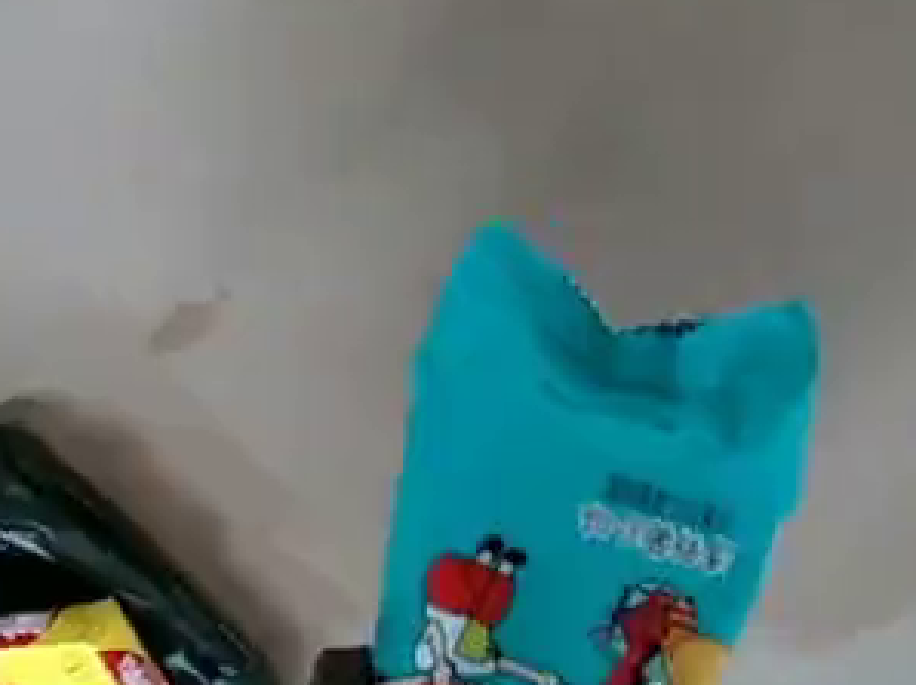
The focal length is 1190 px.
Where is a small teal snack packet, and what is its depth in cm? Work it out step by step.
Pixel: (597, 489)
Edge pixels: (404, 471), (764, 563)
Size in pixels = √((764 - 404)² + (563 - 471)²) = 372 px
Physical size ≈ 4.2 cm
Distance = focal length × physical size / size in pixels = 1190 × 4.2 / 372 = 13.4 cm
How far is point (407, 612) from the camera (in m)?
0.141
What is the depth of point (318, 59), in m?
0.497
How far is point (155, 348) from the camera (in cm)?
62.9
